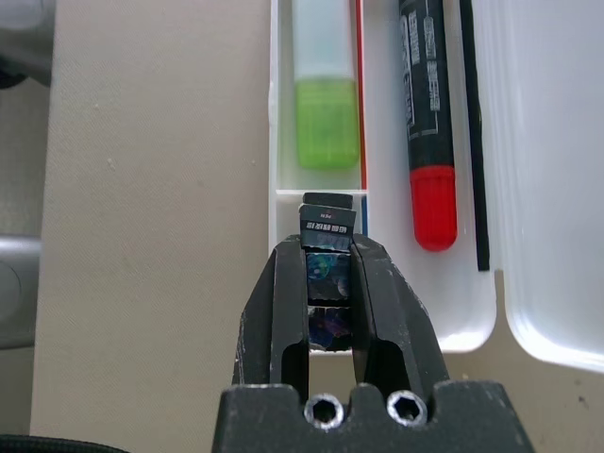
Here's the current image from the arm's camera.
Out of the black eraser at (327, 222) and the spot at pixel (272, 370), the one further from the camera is the black eraser at (327, 222).
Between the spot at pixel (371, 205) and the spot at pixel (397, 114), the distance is 4.2 cm.
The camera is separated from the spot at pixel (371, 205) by 15.3 cm.
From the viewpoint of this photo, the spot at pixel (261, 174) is 16.1 cm away.
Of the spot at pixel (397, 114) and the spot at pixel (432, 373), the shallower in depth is the spot at pixel (432, 373).
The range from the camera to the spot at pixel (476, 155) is 15.1 cm.
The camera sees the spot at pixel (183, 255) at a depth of 15.7 cm.
